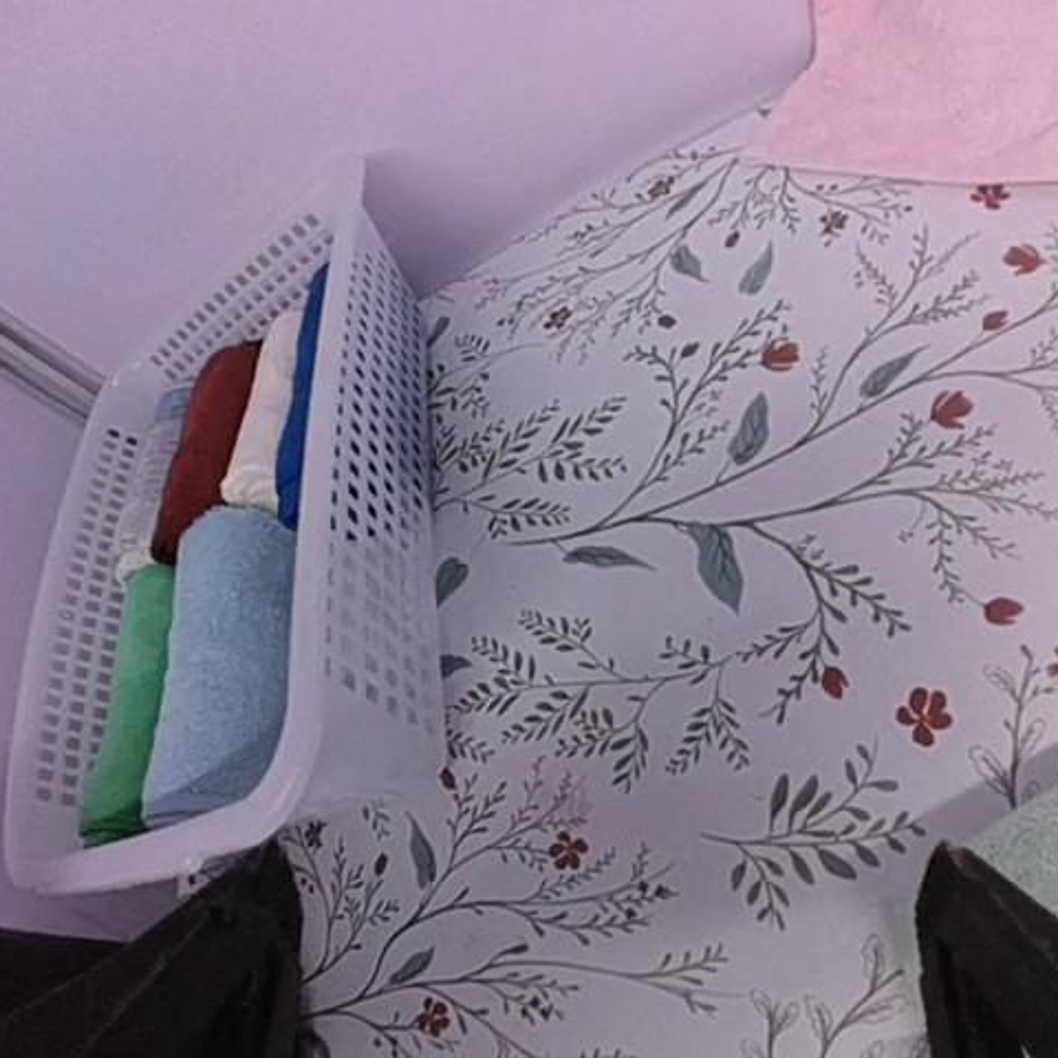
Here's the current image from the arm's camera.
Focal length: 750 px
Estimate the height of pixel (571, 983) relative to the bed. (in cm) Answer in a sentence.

Relative to the bed, the height of pixel (571, 983) is 0.0 centimeters.

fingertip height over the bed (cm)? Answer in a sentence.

To bring its tips level with the bed, the hand must descend 13.3 centimeters.

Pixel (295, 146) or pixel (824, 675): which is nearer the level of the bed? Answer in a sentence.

Of pixel (295, 146) and pixel (824, 675), pixel (824, 675) is lower.

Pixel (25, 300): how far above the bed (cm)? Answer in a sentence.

Pixel (25, 300) is 18.4 centimeters above the bed.

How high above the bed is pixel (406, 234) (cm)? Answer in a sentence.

Measured up from the bed, pixel (406, 234) is at 3.3 centimeters.

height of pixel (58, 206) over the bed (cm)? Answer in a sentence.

Pixel (58, 206) is 20.5 centimeters above the bed.

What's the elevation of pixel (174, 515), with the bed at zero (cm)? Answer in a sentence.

Pixel (174, 515) is 7.6 centimeters above the bed.

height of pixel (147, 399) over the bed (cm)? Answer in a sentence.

Measured up from the bed, pixel (147, 399) is at 7.7 centimeters.

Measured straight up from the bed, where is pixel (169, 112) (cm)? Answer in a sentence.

Pixel (169, 112) is 19.0 centimeters above the bed.

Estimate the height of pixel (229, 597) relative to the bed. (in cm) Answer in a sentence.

Pixel (229, 597) is 6.0 centimeters above the bed.

